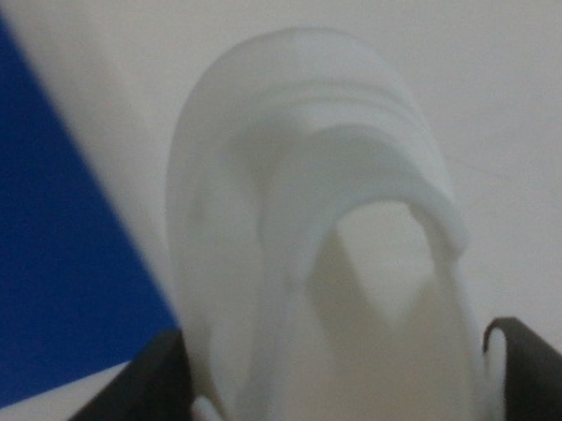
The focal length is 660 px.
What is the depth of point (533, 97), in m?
0.19
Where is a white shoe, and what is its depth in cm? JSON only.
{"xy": [347, 385], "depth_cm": 16.4}
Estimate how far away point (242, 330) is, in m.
0.18
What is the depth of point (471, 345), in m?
0.18
